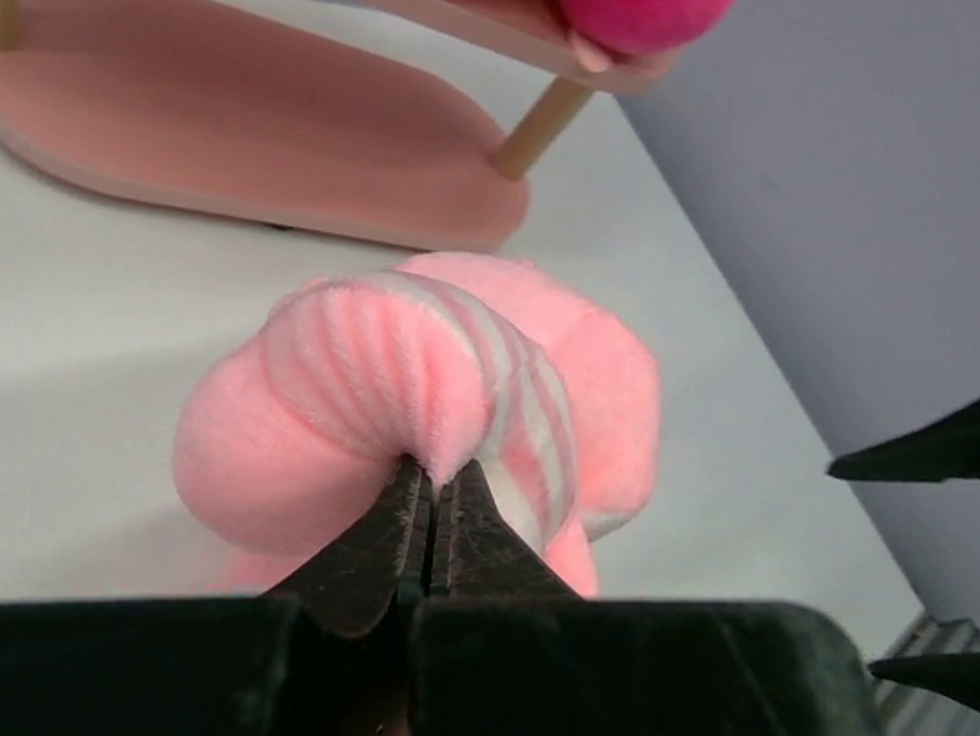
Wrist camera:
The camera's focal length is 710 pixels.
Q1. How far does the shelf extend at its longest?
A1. about 34.9 cm

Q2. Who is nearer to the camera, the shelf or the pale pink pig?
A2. the pale pink pig

